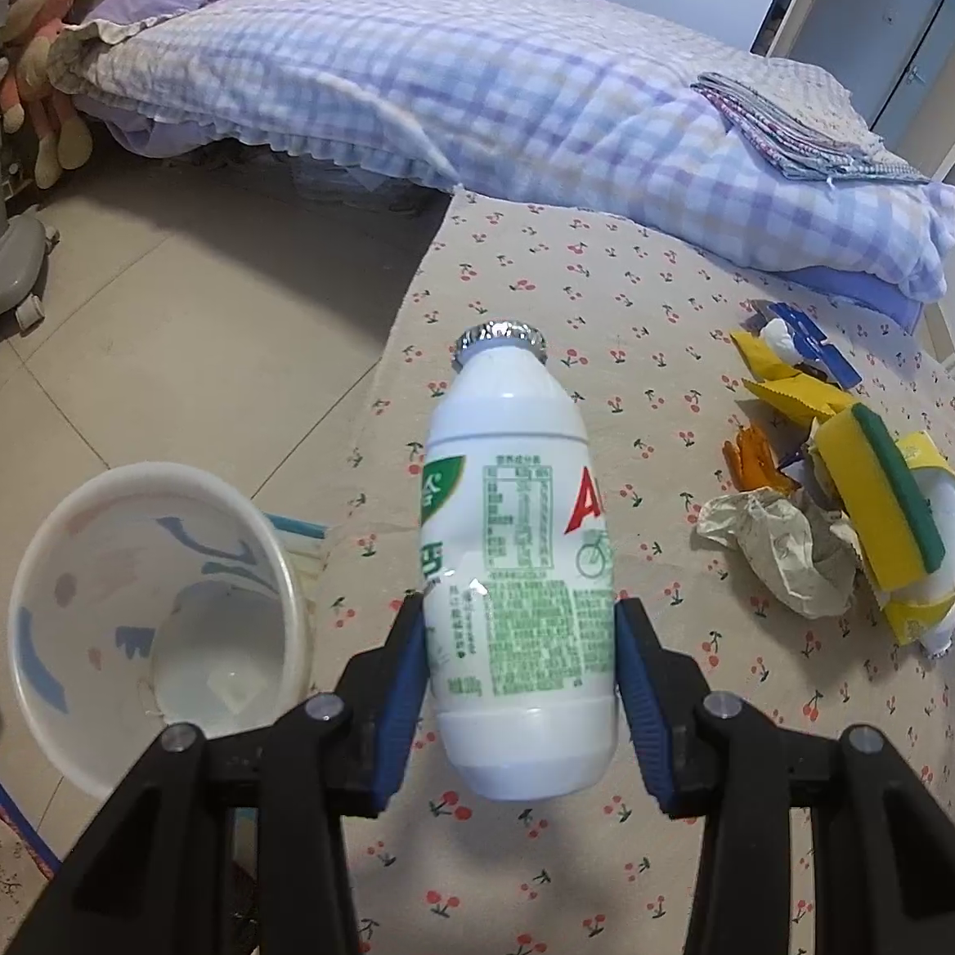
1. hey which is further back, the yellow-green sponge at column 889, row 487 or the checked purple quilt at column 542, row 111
the checked purple quilt
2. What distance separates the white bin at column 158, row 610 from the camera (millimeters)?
about 319 mm
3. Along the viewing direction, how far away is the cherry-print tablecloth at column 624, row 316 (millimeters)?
about 331 mm
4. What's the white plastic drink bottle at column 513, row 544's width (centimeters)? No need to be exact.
about 4 cm
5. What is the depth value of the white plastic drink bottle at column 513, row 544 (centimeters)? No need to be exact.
about 11 cm
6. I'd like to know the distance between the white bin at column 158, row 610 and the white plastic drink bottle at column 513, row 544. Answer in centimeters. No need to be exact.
about 37 cm
